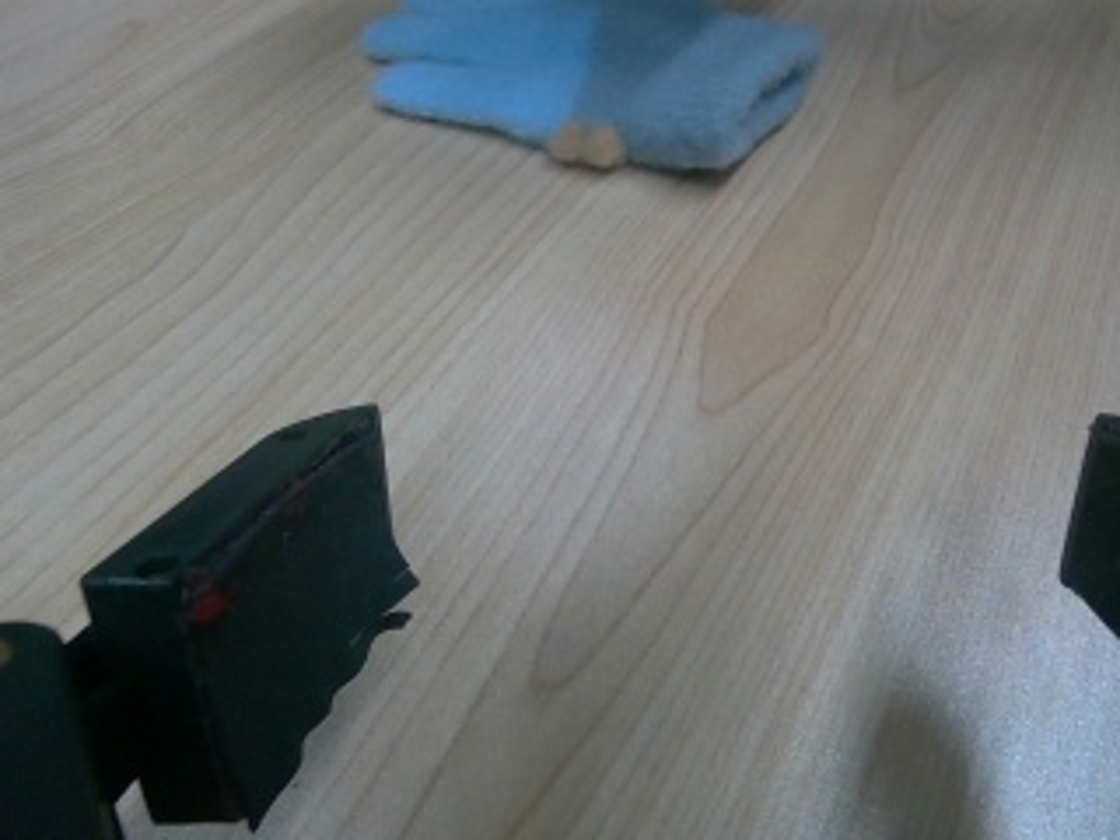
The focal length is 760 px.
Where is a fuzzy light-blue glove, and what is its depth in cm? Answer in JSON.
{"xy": [649, 82], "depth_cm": 18.8}
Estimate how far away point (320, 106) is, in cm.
20.8
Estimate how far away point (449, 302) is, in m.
0.16
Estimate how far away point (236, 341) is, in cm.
15.6
